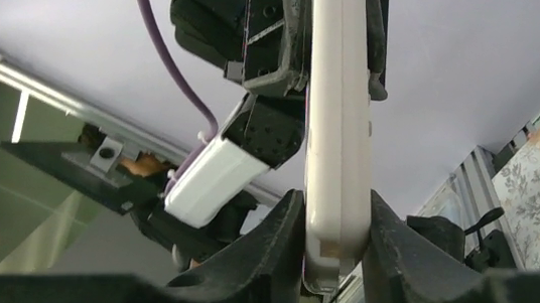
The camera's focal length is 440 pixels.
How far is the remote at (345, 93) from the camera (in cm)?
12.7
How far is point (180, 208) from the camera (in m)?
0.456
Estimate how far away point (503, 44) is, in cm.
67.4
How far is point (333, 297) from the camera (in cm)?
105.9
